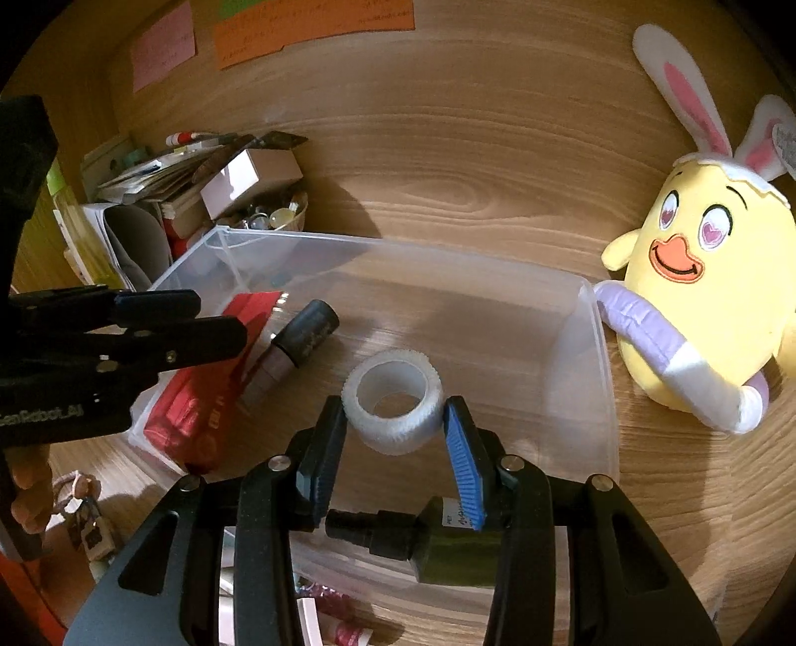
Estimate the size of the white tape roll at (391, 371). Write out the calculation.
Real size ≈ 3.7 cm
Edge pixels: (355, 428), (437, 374)
Apparent size = √((437 − 355)² + (428 − 374)²) = 98 px
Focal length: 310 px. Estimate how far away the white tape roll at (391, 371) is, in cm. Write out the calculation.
Depth = focal length × real size ÷ apparent size = 310 × 3.7 ÷ 98 = 11.7 cm
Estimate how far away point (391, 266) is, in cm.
17.9
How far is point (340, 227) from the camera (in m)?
0.31
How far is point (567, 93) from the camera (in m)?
0.15
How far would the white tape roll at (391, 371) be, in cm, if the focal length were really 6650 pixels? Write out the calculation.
Depth = focal length × real size ÷ apparent size = 6650 × 3.7 ÷ 98 = 251.1 cm
